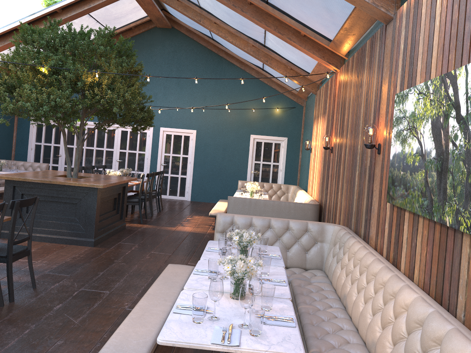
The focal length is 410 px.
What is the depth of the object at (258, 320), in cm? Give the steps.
Opposite edges: (258, 304), (253, 336)
Physical size ≈ 18.4 cm
Size in the image = √((258 − 253)² + (336 − 304)²) = 32 px
Distance = focal length × physical size ÷ size in the image = 410 × 18.4 ÷ 32 = 235.7 cm
